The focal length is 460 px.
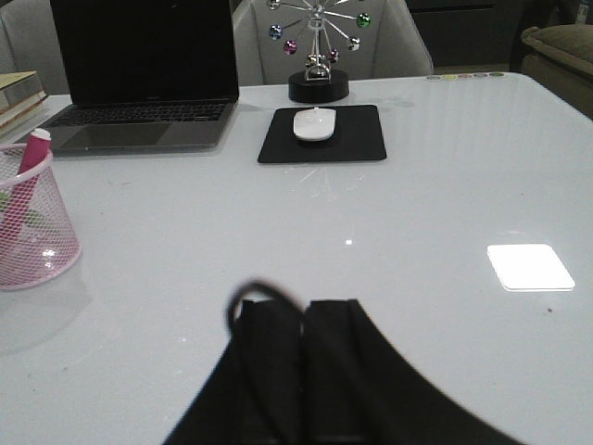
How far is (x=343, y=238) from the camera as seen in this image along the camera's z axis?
16.93 inches

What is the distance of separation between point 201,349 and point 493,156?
16.52 inches

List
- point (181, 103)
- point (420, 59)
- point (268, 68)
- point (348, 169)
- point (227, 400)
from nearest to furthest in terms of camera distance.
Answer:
point (227, 400) → point (348, 169) → point (181, 103) → point (420, 59) → point (268, 68)

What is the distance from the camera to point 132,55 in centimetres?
78.5

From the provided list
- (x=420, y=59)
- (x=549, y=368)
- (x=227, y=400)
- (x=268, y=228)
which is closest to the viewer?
(x=227, y=400)

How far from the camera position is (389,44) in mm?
952

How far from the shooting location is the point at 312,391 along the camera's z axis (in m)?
0.08

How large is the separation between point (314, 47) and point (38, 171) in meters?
0.52

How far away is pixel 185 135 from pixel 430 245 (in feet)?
1.29

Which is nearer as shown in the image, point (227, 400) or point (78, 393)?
point (227, 400)

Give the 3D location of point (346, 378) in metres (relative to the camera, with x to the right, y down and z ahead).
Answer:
(0.009, 0.029, 0.080)

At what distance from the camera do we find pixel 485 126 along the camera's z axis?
63.8 cm

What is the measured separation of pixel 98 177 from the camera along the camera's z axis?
1.889 feet

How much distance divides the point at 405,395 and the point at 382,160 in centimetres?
51.2

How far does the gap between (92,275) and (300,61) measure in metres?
0.76

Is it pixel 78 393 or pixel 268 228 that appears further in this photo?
pixel 268 228

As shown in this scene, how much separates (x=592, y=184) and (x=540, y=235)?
12.5 centimetres

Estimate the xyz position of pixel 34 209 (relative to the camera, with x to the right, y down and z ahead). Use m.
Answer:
(-0.214, -0.002, 0.380)

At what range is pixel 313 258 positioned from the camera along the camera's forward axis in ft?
1.34

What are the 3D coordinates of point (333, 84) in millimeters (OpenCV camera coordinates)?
(66, -212, 763)

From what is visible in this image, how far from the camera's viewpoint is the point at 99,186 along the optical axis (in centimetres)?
55.3

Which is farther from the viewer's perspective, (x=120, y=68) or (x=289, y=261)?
(x=120, y=68)

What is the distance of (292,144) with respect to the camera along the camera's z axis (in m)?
0.62
